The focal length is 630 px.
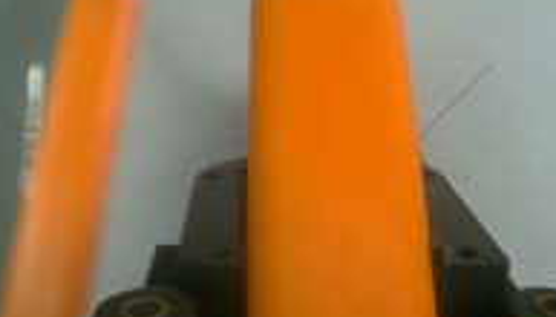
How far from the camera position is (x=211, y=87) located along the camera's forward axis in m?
0.158

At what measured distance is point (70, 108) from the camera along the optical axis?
0.145 meters

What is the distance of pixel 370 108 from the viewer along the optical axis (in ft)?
0.274

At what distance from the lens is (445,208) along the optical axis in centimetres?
9.0

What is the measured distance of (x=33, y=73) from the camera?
15.7 centimetres

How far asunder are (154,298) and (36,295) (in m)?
0.068

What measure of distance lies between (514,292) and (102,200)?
9.7 cm

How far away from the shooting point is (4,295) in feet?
0.436

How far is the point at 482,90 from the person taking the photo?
16.2 cm

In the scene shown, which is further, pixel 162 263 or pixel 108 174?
pixel 108 174

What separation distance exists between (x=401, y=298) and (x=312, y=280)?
11mm

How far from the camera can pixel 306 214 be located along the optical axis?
0.078 meters

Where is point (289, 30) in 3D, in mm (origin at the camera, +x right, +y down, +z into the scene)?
(2, -18, 88)

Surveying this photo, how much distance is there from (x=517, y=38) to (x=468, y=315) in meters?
0.111

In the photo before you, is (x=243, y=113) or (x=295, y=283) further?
(x=243, y=113)

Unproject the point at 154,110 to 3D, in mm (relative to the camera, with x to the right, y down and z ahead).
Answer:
(-31, -12, 155)

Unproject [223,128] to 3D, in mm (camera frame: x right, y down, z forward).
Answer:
(-13, -7, 154)

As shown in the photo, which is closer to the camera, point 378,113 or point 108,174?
point 378,113

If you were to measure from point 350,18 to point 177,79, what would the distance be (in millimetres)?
78

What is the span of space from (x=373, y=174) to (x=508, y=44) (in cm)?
10.5

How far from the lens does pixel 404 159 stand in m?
0.082
